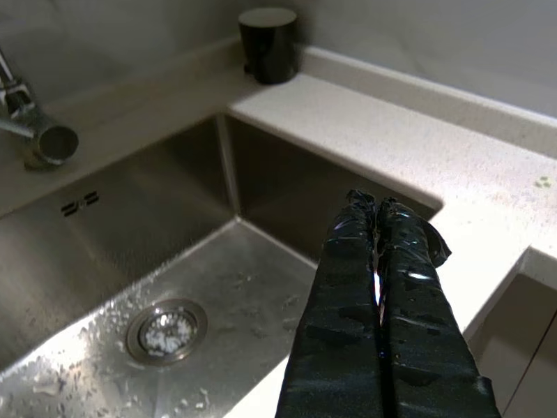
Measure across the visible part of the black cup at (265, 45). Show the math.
Physical size ≈ 7.7 cm
Edges: (243, 47), (295, 44)
Size in pixels = √((295 - 243)² + (47 - 44)²) = 52 px
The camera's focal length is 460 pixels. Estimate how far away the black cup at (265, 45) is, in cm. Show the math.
Depth = focal length · physical size / size in pixels = 460 · 7.7 / 52 = 68.1 cm
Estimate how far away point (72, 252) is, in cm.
59.3
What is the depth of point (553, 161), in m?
0.562
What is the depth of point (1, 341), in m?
0.579
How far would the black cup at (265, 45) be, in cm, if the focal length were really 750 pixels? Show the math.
Depth = focal length · physical size / size in pixels = 750 · 7.7 / 52 = 111.1 cm
